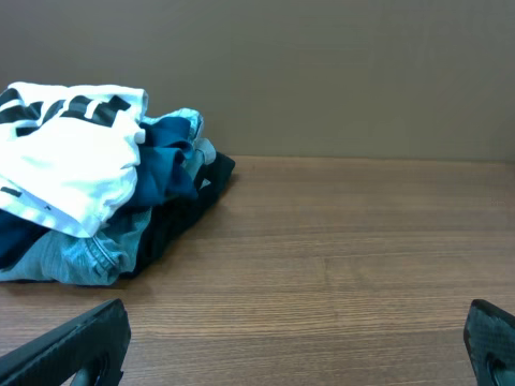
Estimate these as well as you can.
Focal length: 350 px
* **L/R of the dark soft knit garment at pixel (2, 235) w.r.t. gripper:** Left
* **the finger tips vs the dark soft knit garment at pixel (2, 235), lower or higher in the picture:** Lower
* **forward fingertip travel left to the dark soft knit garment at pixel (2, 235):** 6.7 inches
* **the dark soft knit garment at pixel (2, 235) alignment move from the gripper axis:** Left: 9.7 inches, down: 3.3 inches
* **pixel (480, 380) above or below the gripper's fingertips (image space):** Below
